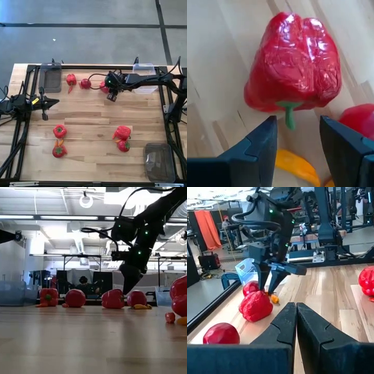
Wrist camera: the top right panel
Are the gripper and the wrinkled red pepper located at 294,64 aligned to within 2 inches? yep
